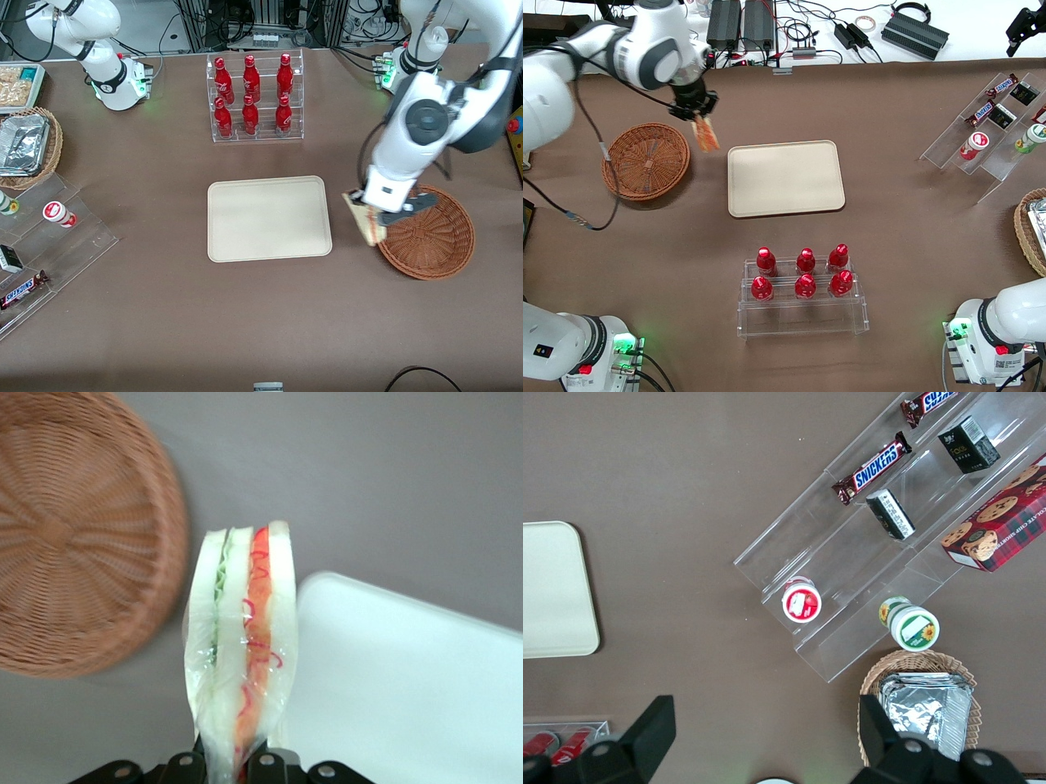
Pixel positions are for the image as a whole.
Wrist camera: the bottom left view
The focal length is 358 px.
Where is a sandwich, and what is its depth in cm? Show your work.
Location: (241, 659)
Edge pixels: (184, 659), (296, 659)
Apparent size = 296 − 184 = 112 px
True size ≈ 4.5 cm
Depth = focal length × true size ÷ apparent size = 358 × 4.5 ÷ 112 = 14.4 cm
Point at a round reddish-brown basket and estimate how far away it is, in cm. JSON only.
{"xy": [55, 531], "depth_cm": 37.8}
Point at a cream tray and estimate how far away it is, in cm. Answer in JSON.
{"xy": [427, 687], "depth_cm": 42.0}
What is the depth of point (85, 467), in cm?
36.4
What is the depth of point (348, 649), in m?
0.412
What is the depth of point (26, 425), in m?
0.357
